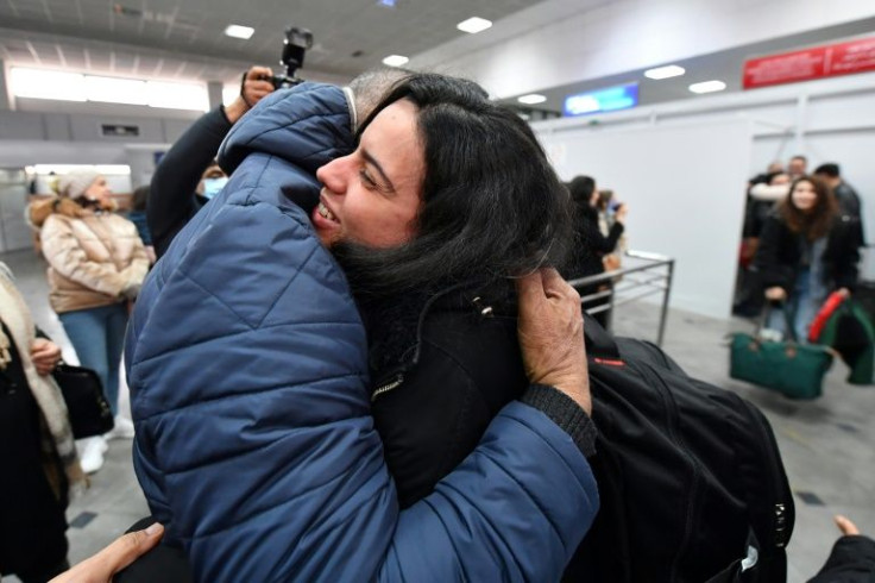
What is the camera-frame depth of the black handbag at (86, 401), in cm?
169.9
